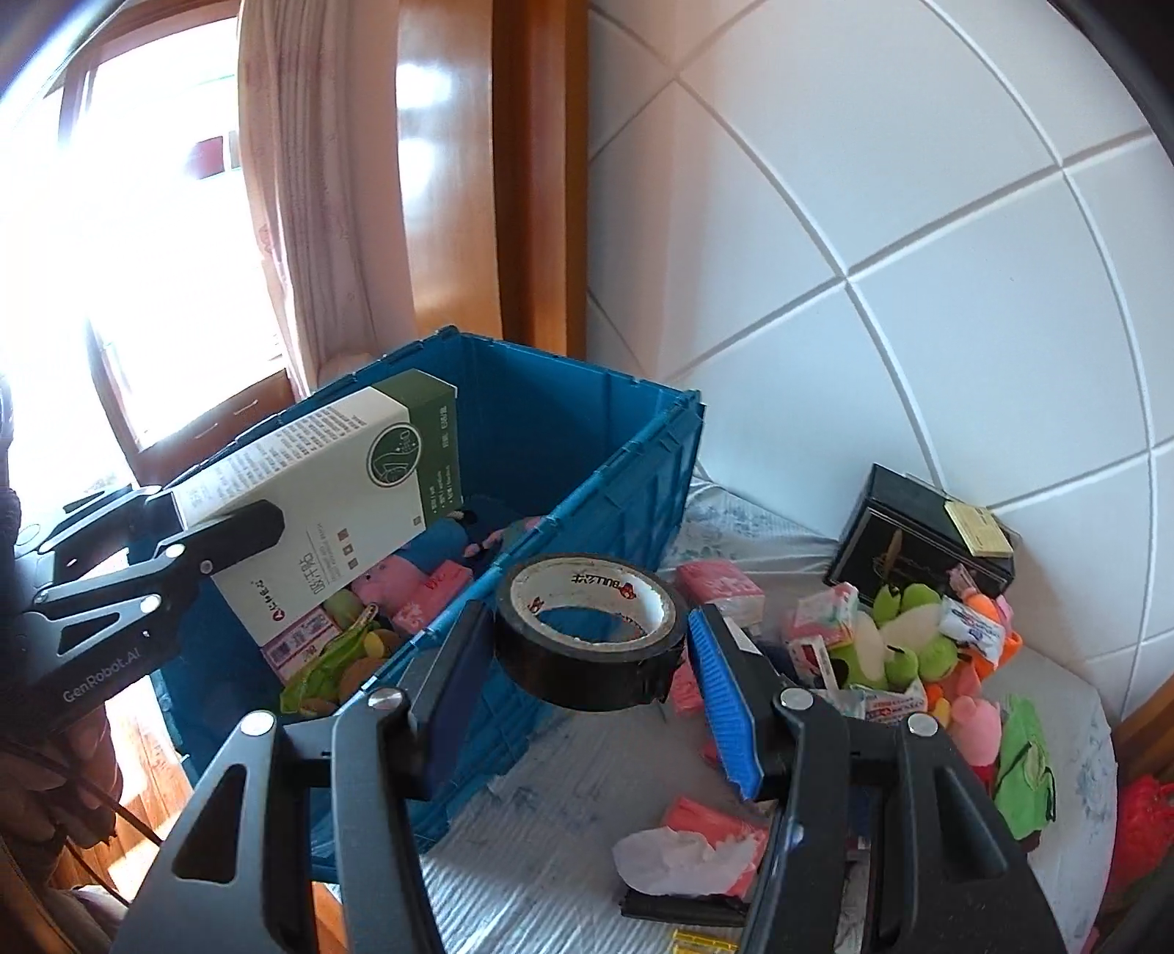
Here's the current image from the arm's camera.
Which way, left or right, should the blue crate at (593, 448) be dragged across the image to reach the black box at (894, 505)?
right

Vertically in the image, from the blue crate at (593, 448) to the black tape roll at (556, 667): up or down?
down

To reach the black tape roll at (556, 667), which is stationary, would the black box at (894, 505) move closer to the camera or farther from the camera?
closer

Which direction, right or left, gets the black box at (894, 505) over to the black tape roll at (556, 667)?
left

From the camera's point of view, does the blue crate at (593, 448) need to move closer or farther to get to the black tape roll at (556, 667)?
closer

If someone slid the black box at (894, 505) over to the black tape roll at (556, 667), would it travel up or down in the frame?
down

